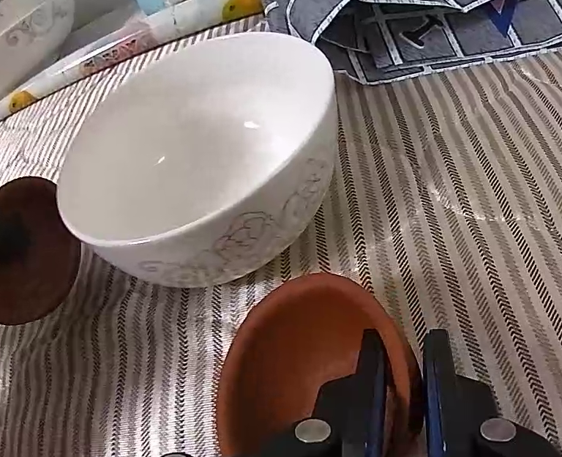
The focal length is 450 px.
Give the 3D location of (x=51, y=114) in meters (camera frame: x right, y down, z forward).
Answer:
(-0.217, -0.099, 0.368)

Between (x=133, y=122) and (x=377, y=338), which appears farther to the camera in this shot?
(x=133, y=122)

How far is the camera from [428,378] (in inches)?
3.60

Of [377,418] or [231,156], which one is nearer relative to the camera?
[377,418]

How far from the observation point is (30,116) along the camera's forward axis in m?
0.387

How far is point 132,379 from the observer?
0.180 meters

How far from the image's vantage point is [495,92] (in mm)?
218

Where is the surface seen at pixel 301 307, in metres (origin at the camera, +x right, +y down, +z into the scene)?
(0.005, 0.022, 0.122)

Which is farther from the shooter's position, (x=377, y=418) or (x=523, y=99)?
(x=523, y=99)

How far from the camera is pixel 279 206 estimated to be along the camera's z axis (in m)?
0.146

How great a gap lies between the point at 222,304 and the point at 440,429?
0.125m

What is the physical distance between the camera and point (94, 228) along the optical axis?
0.166m

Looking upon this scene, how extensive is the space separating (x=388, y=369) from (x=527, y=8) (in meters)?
0.258

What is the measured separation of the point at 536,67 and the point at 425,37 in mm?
70

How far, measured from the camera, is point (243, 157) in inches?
8.29

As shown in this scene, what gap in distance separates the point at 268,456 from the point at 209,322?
4.51 inches

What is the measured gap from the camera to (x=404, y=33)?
0.247m

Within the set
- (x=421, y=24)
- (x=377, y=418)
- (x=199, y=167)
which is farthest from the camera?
(x=421, y=24)

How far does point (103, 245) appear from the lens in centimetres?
14.1

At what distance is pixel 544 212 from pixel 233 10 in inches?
11.55

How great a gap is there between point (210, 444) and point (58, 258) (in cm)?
11.3

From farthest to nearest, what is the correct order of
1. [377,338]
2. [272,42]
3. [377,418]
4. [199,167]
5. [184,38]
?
[184,38], [199,167], [272,42], [377,338], [377,418]

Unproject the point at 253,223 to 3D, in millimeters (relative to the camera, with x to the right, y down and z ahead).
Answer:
(-9, -1, 144)
